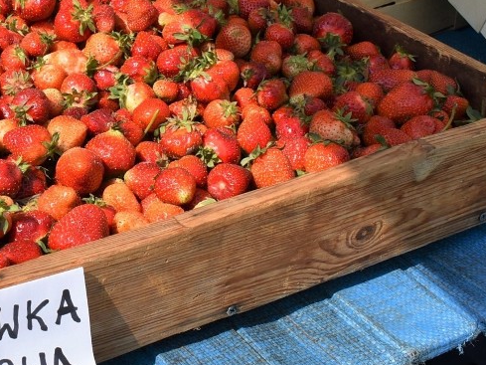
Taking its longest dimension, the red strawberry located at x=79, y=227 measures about 4 cm.
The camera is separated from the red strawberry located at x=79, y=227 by 85 cm.
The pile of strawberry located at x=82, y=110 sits 100 cm from the camera.
